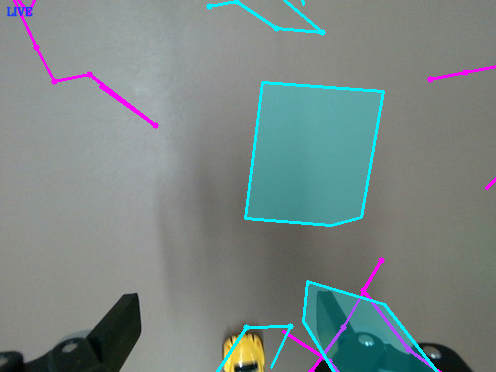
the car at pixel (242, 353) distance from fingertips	19cm
